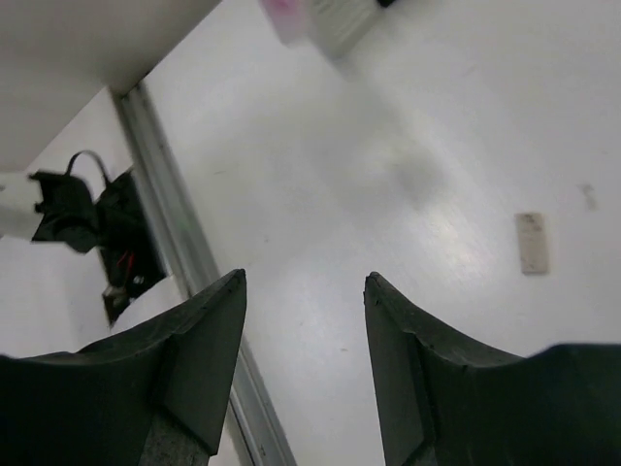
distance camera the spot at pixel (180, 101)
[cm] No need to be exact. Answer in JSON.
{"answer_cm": 60}
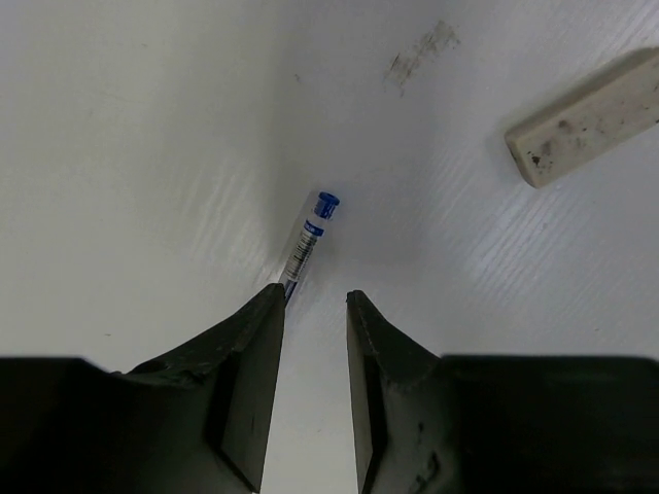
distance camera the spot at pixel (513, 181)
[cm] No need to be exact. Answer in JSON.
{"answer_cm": 15}
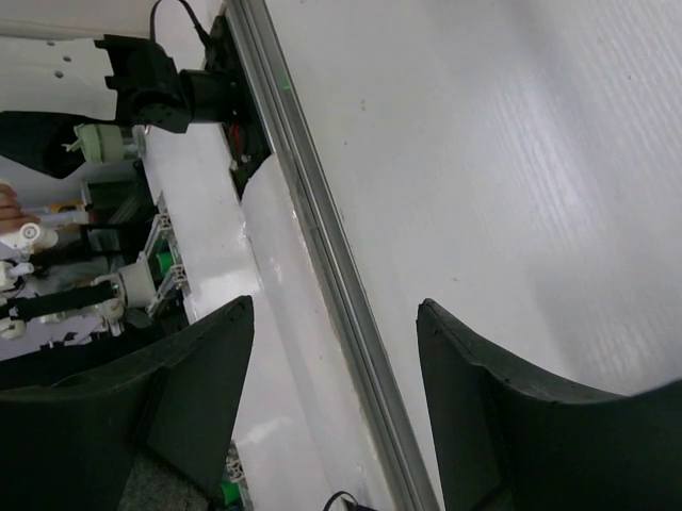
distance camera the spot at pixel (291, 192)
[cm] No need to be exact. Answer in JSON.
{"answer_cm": 46}
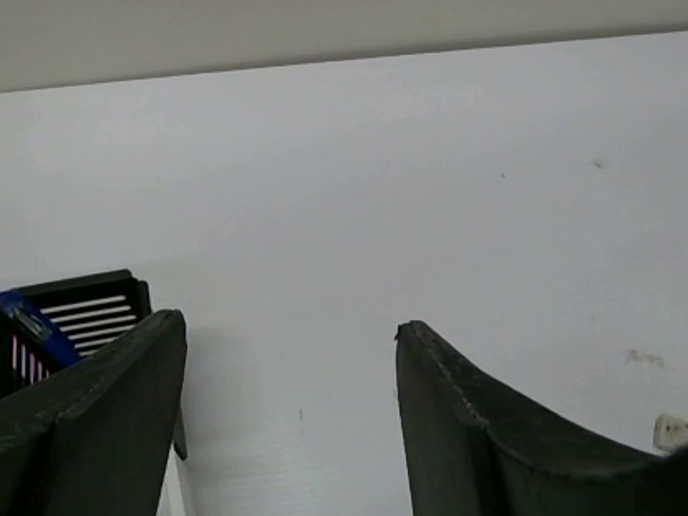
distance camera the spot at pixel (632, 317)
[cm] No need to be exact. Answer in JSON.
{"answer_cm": 47}
